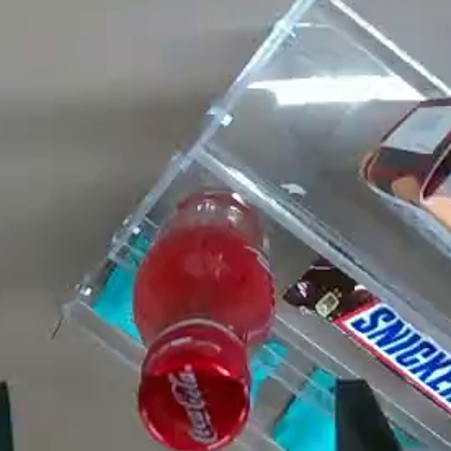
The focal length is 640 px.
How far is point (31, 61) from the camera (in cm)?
40.1
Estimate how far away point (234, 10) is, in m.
0.396
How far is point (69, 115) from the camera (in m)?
0.405
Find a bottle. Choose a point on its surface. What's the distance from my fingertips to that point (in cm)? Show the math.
Where the fingertips would meet: pixel (178, 391), depth ≈ 15.6 cm
Bottle: pixel (205, 293), depth ≈ 19.3 cm
Ahead = object depth - fingertip depth = 19.3 - 15.6 = 3.7 cm
Right of the fingertips ≈ 0.6 cm
Down from the fingertips ≈ -1.7 cm
Distance = √(ahead² + right² + down²) = √(3.7² + 0.6² + (-1.7)²) = 4.1 cm
